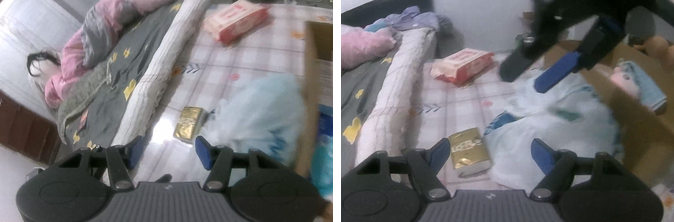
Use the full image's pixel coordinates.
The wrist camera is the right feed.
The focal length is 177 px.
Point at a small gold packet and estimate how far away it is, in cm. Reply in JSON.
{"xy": [468, 151], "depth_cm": 26.0}
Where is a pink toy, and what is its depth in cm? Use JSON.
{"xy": [619, 80], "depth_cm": 33.0}
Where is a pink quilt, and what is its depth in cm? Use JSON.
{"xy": [343, 49], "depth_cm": 61.5}
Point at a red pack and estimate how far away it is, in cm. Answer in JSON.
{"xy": [465, 63], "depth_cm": 49.3}
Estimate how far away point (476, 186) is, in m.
0.238
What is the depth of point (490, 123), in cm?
35.6
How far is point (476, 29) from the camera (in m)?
1.877
